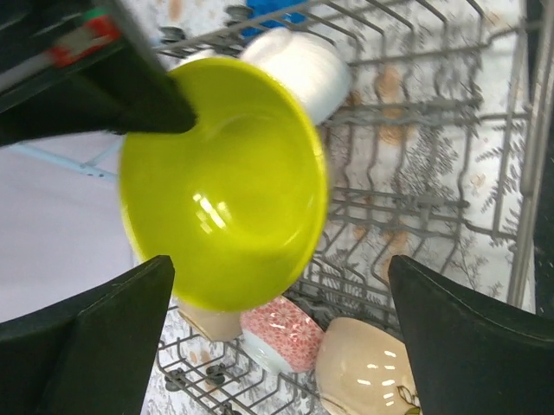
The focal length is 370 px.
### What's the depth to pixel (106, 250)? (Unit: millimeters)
744

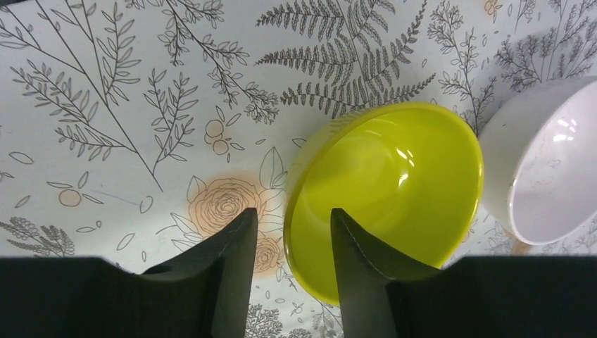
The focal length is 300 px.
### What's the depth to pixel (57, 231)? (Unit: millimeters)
150

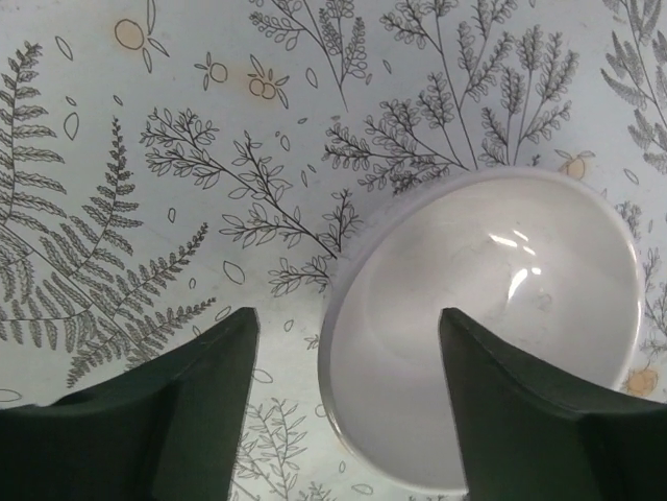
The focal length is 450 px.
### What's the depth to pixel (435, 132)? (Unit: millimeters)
167

